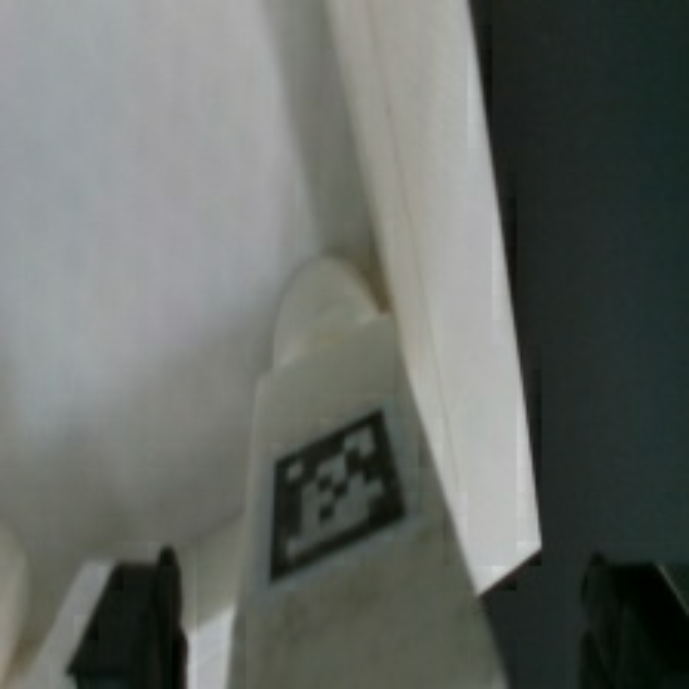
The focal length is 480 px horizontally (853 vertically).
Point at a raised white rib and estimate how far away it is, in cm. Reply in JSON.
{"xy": [432, 278], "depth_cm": 11.7}
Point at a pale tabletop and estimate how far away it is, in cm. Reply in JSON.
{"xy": [124, 278], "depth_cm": 13.3}
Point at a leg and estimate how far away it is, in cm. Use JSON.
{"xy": [333, 493], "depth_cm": 7.8}
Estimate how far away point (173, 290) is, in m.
0.135
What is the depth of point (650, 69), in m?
0.144
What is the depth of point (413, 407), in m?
0.086
